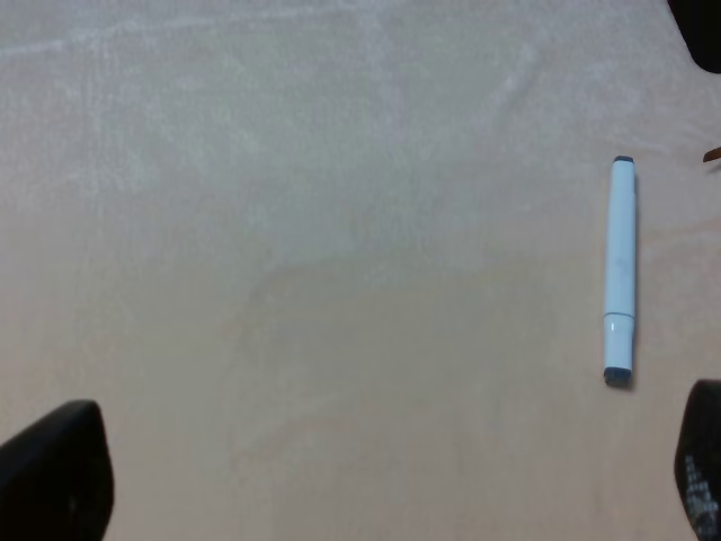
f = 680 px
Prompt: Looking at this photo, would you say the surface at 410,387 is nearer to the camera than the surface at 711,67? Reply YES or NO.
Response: YES

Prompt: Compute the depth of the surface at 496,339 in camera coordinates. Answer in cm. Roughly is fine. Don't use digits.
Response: thirty-nine centimetres

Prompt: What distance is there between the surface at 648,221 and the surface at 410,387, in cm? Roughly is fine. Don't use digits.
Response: nineteen centimetres

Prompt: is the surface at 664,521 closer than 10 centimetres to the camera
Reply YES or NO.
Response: NO

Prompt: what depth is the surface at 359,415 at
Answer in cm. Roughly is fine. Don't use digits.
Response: thirty-seven centimetres

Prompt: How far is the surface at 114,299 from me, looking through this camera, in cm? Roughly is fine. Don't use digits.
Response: forty-one centimetres

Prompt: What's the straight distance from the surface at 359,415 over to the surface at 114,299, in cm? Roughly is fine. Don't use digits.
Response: sixteen centimetres

